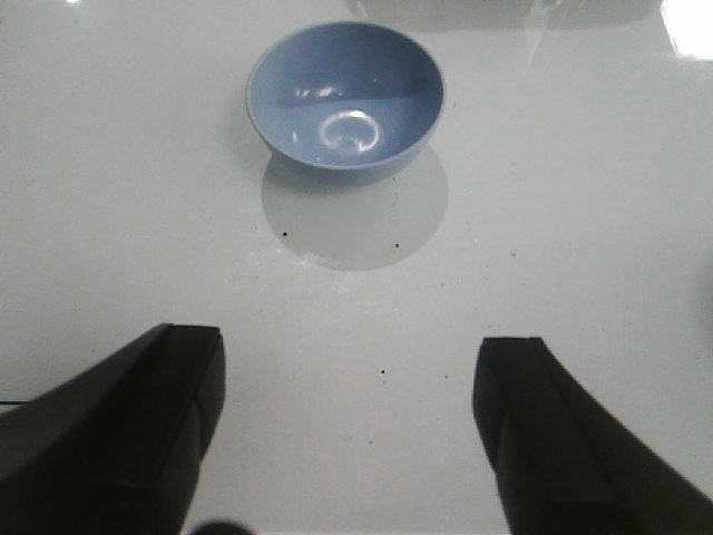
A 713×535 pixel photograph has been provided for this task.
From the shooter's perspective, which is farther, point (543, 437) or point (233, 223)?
point (233, 223)

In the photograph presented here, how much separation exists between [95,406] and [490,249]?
0.317 meters

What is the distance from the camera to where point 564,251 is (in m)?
0.368

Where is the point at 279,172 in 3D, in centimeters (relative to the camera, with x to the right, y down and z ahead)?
(-5.8, -5.2, 40.5)

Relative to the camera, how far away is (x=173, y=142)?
1.378 feet

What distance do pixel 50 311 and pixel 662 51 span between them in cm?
50.1

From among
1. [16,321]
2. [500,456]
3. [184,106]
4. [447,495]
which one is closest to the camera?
[500,456]

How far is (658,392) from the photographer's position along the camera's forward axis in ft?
1.060

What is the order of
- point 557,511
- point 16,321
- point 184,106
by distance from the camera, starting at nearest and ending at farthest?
1. point 557,511
2. point 16,321
3. point 184,106

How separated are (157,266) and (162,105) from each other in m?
0.144

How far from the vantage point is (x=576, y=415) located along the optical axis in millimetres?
86

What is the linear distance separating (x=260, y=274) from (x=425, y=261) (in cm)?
11.1

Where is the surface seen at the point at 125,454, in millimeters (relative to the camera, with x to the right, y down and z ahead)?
(-33, 30, 78)

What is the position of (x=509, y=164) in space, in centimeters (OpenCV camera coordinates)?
(11.2, -5.8, 40.2)

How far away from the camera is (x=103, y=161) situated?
413 millimetres

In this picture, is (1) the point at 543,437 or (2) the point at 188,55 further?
(2) the point at 188,55

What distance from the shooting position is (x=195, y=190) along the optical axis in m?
0.398

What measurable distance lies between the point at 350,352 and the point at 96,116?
0.914ft

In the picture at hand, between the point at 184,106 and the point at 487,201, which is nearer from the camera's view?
the point at 487,201

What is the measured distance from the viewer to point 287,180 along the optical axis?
401 mm

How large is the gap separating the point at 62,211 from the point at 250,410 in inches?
7.96

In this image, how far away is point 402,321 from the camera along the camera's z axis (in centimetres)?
34.7

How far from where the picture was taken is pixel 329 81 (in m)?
0.423
